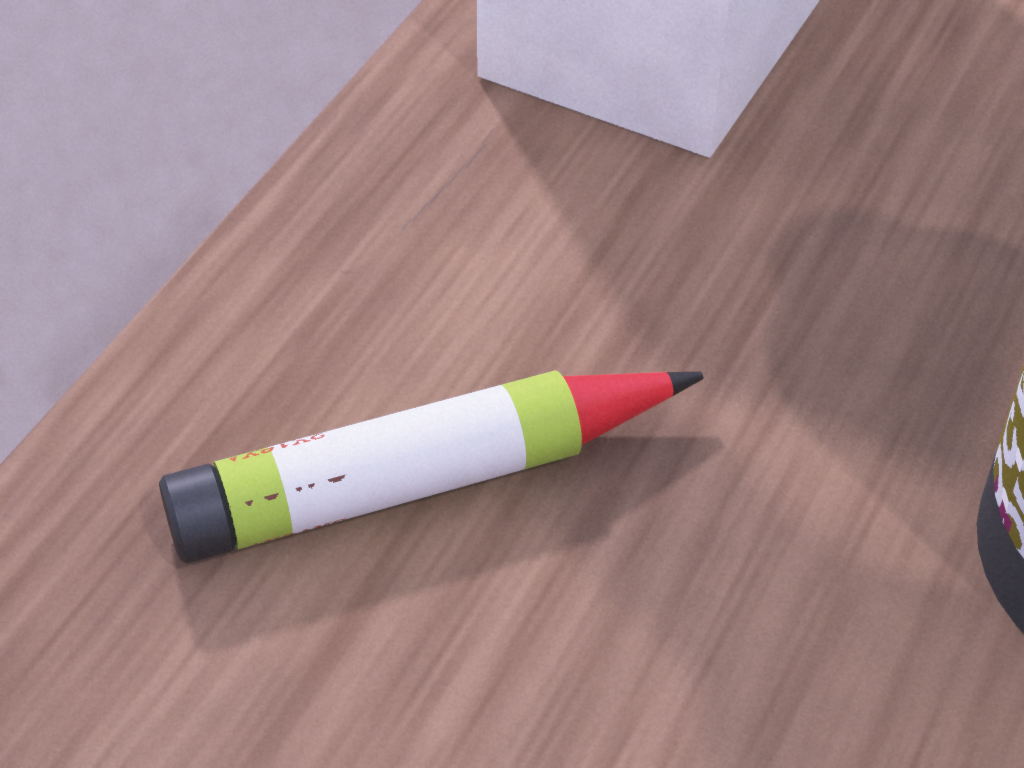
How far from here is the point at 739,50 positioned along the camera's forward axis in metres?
0.378

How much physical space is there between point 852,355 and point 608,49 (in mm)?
83

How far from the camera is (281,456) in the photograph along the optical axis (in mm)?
315

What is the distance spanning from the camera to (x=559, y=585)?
31.7 centimetres

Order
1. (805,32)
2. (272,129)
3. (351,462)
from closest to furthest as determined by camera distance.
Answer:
(351,462)
(805,32)
(272,129)

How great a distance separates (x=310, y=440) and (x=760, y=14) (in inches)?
5.41

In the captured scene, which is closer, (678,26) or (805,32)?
(678,26)

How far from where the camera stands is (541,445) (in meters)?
0.324

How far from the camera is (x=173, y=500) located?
0.309 meters

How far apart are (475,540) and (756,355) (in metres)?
0.069

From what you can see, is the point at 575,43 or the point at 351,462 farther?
the point at 575,43

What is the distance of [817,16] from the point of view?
42.2cm

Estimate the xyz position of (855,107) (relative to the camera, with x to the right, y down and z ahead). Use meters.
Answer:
(0.074, -0.060, 0.401)

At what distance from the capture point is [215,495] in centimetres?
31.0

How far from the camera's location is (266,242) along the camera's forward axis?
372mm

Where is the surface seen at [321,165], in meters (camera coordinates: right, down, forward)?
(-0.040, -0.046, 0.387)

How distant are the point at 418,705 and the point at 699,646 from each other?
0.157ft

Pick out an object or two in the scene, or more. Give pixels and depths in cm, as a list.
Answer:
- marker (400, 457): 31.7 cm
